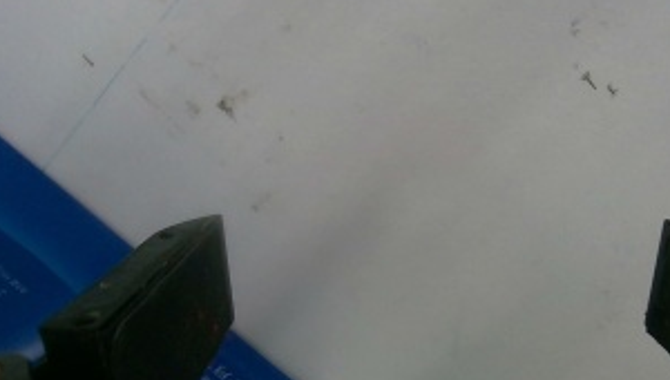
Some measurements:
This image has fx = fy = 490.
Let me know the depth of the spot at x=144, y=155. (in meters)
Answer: 0.211 meters, roughly.
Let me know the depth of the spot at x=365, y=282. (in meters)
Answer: 0.217 meters, roughly.
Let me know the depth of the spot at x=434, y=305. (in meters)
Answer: 0.216 meters, roughly.
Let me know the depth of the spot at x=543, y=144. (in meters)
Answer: 0.195 meters, roughly.
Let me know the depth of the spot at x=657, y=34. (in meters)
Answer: 0.180 meters, roughly.
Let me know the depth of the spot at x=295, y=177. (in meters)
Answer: 0.208 meters, roughly.
